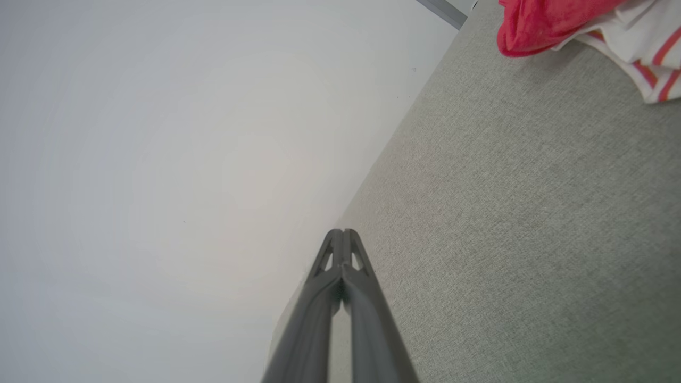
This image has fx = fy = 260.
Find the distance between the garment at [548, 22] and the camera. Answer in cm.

~14.7 centimetres

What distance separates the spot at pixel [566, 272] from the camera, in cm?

~13.2 centimetres

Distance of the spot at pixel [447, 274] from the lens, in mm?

~200 millimetres

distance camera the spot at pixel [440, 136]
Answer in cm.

~27.3 centimetres

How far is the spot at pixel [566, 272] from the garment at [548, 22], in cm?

~14.2 centimetres

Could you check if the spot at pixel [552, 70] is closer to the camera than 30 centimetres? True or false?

true

